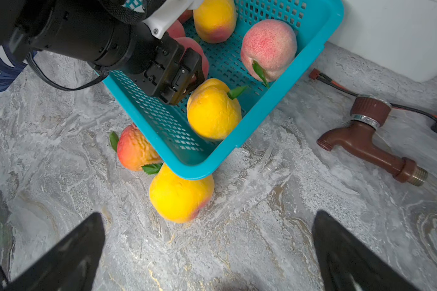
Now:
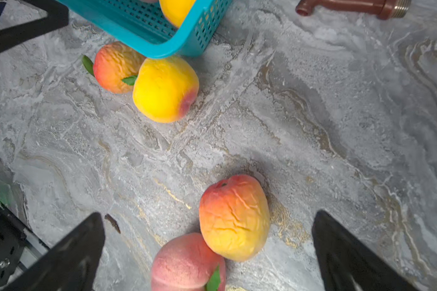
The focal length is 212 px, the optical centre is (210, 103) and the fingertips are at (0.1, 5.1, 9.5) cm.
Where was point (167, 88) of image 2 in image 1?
[184, 196]
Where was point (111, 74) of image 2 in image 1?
[134, 157]
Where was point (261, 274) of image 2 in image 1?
out of view
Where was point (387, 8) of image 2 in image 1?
[404, 174]
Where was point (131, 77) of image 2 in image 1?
[151, 166]
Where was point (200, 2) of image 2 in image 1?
[233, 140]
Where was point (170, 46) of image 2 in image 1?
[196, 173]
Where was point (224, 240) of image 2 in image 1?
out of view
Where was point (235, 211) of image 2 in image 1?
out of view
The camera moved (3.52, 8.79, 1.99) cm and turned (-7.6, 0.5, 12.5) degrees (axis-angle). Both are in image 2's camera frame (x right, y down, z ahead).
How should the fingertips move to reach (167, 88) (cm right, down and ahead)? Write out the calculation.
Same point in image 1: (184, 196)
Lens distortion: small, but non-square pixels can throw off triangulation
Depth ≈ 23.6 cm
Right of the camera = (x − centre x) × depth / focal length = (167 − 210) × 23.6 / 212 = -4.8 cm
Down from the camera = (y − centre y) × depth / focal length = (88 − 103) × 23.6 / 212 = -1.7 cm
From the fingertips = (right, down, depth) − fingertips = (-4.8, -1.7, 23.6) − (0.1, 5.1, 9.5) = (-4.9, -6.8, 14.1) cm
Is that point where the fingertips would close? no
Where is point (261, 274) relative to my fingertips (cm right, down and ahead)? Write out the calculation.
Same point in image 1: out of view, so can't triangulate
Depth ≈ 23.1 cm
Right of the camera ≈ 5.6 cm
Down from the camera ≈ 17.3 cm
From the fingertips = (right, down, depth) − fingertips = (5.6, 17.3, 23.1) − (0.1, 5.1, 9.5) = (5.5, 12.2, 13.6) cm
Is that point where the fingertips would close? no
